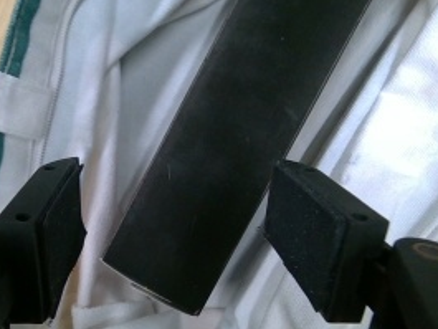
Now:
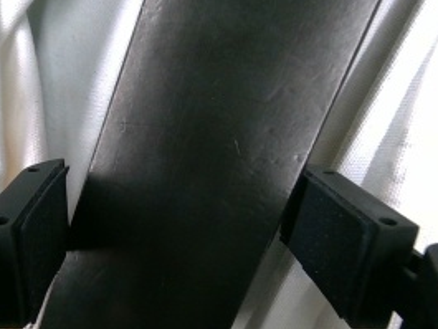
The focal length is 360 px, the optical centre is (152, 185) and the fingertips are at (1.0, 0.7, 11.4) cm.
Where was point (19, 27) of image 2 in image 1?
[114, 65]
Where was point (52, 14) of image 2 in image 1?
[133, 61]
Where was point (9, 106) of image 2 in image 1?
[101, 111]
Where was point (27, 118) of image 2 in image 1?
[110, 121]
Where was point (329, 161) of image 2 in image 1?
[312, 160]
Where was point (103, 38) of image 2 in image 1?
[164, 80]
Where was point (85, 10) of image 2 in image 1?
[154, 62]
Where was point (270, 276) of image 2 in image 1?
[254, 255]
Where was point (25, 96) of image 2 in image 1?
[111, 107]
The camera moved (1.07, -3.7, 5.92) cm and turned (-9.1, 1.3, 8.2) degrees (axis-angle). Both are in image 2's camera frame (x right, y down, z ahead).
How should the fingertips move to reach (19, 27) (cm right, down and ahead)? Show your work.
Same point in image 1: (114, 65)
Lens distortion: small
Corrected for the turn = (114, 65) rotated by (9.1, -1.3, -8.2) degrees = (81, 5)
Shift in x = 81 - 19 = 62 px
Pixels from centre = 81 - 152 = -71 px
Depth = (focal length · move right - pixels from centre · move ahead) / shift = (360 · 1.07 - (-71) · 5.92) / 62 = (385.2 - (-420.32)) / 62 = 805.52 / 62 = 13.0 cm
Right of the camera = (x - centre x) · depth / focal length = (19 - 152) · 13.0 / 360 = -4.8 cm
Down from the camera = (y - centre y) · depth / focal length = (27 - 185) · 13.0 / 360 = -5.7 cm
From the fingertips = (right, down, depth) - fingertips = (-4.8, -5.7, 13.0) - (1.0, 0.7, 11.4) = (-5.8, -6.4, 1.6) cm
Is that point where the fingertips would close? no
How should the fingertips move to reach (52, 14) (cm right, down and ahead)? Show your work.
Same point in image 1: (133, 61)
Lens distortion: small
Corrected for the turn = (133, 61) rotated by (9.1, -1.3, -8.2) degrees = (100, -2)
Shift in x = 100 - 52 = 48 px
Pixels from centre = 100 - 152 = -52 px
Depth = (focal length · move right - pixels from centre · move ahead) / shift = (360 · 1.07 - (-52) · 5.92) / 48 = (385.2 - (-307.84)) / 48 = 693.04 / 48 = 14.4 cm
Right of the camera = (x - centre x) · depth / focal length = (52 - 152) · 14.4 / 360 = -4.0 cm
Down from the camera = (y - centre y) · depth / focal length = (14 - 185) · 14.4 / 360 = -6.8 cm
From the fingertips = (right, down, depth) - fingertips = (-4.0, -6.8, 14.4) - (1.0, 0.7, 11.4) = (-5.0, -7.5, 3.0) cm
Is that point where the fingertips would close? no
